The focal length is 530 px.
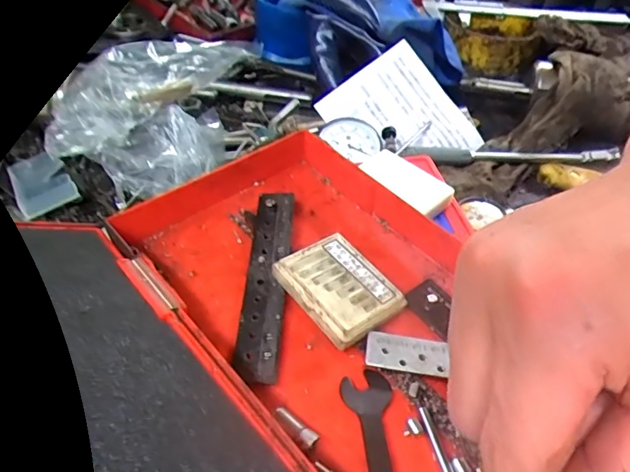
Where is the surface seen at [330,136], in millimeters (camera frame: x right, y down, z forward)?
(13, -86, 455)

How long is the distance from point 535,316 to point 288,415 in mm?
108

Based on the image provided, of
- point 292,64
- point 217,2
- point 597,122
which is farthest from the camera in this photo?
point 217,2

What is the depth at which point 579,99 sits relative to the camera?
466 mm

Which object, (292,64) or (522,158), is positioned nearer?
(522,158)

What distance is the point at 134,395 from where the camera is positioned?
17.7 cm

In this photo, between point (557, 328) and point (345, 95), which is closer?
point (557, 328)

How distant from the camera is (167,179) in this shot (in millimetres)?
420

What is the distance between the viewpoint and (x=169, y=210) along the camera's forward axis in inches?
11.01

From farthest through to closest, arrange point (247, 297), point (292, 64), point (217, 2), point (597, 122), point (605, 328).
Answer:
point (217, 2)
point (292, 64)
point (597, 122)
point (247, 297)
point (605, 328)

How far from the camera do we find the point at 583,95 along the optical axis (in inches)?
18.36

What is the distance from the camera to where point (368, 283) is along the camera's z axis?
0.251 m

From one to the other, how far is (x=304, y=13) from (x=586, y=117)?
28.9 centimetres

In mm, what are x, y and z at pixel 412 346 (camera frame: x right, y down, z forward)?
(43, 49, 233)

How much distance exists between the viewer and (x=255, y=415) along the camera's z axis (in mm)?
194

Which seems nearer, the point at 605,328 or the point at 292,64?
the point at 605,328

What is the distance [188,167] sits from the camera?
16.62 inches

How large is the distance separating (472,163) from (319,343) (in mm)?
290

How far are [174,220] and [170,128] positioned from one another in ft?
0.598

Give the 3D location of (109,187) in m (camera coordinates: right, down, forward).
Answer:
(-0.174, -0.041, 0.443)

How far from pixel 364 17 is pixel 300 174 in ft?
0.867

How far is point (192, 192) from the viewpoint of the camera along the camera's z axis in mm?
284

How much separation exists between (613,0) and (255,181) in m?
2.543
